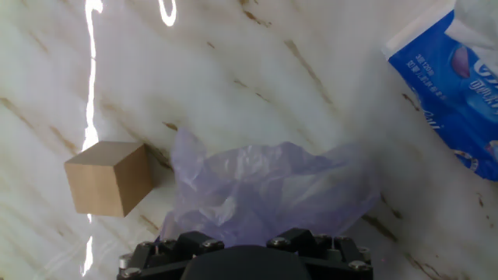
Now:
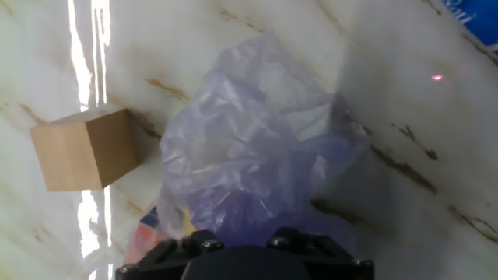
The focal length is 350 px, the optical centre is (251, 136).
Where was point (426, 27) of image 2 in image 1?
[406, 119]
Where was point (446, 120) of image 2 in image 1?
[412, 191]
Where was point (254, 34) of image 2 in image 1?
[261, 102]
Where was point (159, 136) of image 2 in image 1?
[171, 168]
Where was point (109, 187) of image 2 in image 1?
hidden
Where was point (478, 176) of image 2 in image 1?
[432, 234]
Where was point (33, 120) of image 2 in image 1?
[60, 141]
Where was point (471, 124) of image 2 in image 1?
[432, 196]
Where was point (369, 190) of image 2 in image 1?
[344, 233]
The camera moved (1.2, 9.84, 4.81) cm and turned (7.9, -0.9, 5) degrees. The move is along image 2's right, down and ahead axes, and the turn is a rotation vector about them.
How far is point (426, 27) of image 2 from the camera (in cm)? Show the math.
Match in image 1: (406, 119)
Lens distortion: small
Corrected for the turn = (406, 119) rotated by (-7.9, 0.9, -5) degrees = (413, 154)
Parallax in y = 154 - 27 = 127 px
Pixels from centre = 154 - 136 = 18 px
Depth = (focal length × move down - pixels from centre × move ahead) / parallax = (350 × 9.84 - 18 × 4.81) / 127 = (3444 - 86.58) / 127 = 3357.42 / 127 = 26.4 cm
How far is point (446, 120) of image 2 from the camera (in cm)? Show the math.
Match in image 1: (412, 191)
Lens distortion: small
Corrected for the turn = (412, 191) rotated by (-7.9, 0.9, -5) degrees = (430, 227)
Parallax in y = 227 - 120 = 107 px
Pixels from centre = 227 - 136 = 91 px
Depth = (focal length × move down - pixels from centre × move ahead) / parallax = (350 × 9.84 - 91 × 4.81) / 107 = (3444 - 437.71) / 107 = 3006.29 / 107 = 28.1 cm
